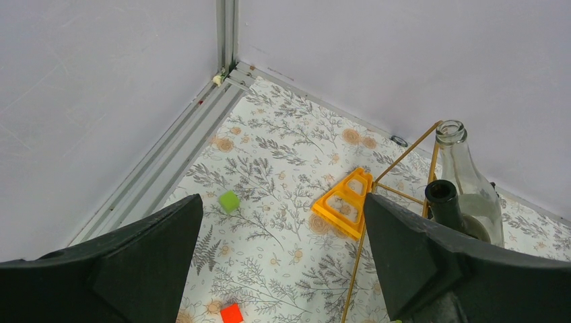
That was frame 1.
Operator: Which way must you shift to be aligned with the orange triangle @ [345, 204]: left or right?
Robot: right
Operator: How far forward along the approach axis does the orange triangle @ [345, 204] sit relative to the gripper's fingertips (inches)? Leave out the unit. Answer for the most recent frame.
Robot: 7.9
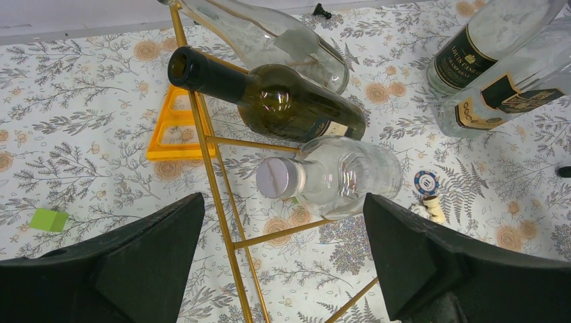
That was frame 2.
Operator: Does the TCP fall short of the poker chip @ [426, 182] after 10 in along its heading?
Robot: Nope.
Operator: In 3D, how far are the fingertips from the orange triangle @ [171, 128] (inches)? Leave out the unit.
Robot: 13.5
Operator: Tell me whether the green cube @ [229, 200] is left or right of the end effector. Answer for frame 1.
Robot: left
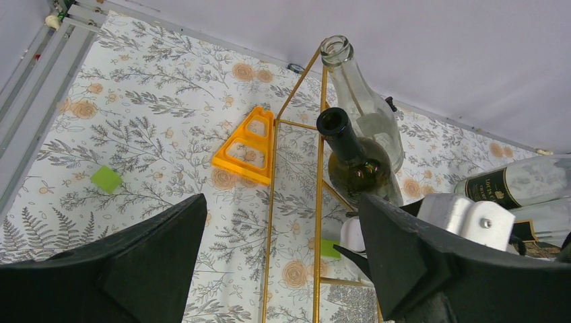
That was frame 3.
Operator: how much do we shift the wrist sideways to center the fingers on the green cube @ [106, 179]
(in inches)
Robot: 9.2 to the left
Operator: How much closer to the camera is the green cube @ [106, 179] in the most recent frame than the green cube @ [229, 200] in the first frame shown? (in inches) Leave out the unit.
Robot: 3.7
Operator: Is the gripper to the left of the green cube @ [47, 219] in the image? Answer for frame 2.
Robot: Nope.
